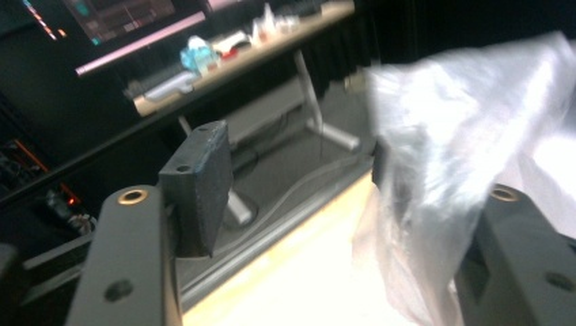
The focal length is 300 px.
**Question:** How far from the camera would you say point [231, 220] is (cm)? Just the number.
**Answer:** 154.1

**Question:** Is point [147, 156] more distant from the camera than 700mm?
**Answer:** yes

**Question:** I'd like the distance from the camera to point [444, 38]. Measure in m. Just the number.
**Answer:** 1.266

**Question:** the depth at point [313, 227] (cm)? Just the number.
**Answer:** 49.5

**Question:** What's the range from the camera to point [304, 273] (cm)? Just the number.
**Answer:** 42.9

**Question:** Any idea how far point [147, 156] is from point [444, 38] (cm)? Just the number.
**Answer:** 155.8

